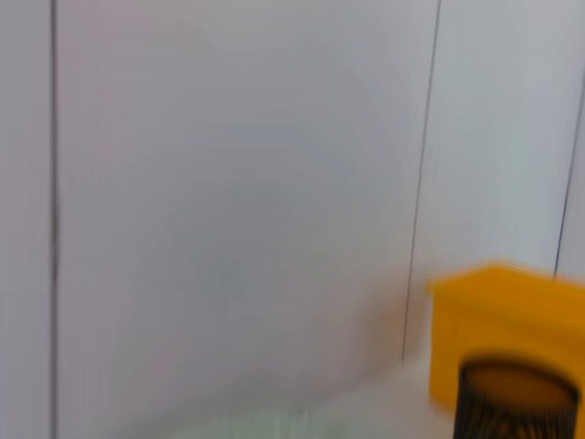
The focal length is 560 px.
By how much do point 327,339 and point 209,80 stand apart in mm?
287

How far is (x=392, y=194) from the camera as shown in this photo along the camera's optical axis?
1.946ft

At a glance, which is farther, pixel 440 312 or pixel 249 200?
pixel 440 312

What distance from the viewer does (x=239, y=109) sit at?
0.44 m

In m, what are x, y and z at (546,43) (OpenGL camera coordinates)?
(0.346, 0.238, -0.750)

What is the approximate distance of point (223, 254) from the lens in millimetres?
457

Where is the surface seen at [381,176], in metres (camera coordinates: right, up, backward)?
(0.098, 0.048, -0.576)

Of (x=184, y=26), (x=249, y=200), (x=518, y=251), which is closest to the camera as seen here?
(x=184, y=26)

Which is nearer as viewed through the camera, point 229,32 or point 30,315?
point 30,315

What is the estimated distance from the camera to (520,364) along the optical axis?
0.42m

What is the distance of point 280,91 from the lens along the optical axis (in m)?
0.46

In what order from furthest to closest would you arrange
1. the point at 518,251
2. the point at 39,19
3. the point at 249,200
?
1. the point at 518,251
2. the point at 249,200
3. the point at 39,19

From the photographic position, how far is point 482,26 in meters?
0.64

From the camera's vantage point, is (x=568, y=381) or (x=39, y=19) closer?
(x=39, y=19)

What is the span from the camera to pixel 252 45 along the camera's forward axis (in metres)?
0.44

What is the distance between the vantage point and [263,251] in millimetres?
486

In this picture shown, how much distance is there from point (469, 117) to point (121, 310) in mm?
463

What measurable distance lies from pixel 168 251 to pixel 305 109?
0.17 m

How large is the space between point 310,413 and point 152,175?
221mm

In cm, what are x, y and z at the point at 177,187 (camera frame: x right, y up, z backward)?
(-8.1, 2.6, -41.7)

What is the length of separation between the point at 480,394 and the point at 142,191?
0.27 meters

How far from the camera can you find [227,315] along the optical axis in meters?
0.47

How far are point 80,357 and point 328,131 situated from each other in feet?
0.92
